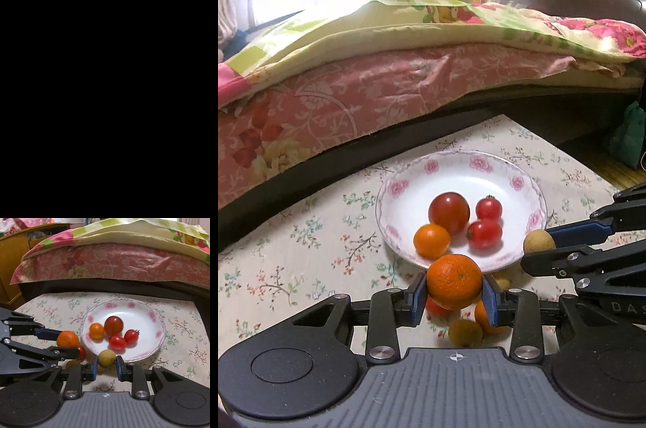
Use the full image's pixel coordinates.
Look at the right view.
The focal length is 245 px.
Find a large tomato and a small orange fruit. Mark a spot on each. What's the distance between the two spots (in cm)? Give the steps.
Large tomato: at (449, 212), depth ≈ 23.7 cm
Small orange fruit: at (431, 240), depth ≈ 22.0 cm
Difference across the image ≈ 3.0 cm
Depth difference = 23.7 - 22.0 = 1.7 cm
Straight-line distance = sqrt(difference across the image^2 + depth difference^2) = sqrt(3.0^2 + 1.7^2) = 3.4 cm
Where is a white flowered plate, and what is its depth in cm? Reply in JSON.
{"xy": [404, 201], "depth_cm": 28.1}
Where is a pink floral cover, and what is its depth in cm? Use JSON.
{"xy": [358, 86], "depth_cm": 27.2}
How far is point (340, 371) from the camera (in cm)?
4.8
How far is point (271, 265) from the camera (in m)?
0.23
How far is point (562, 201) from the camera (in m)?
0.30
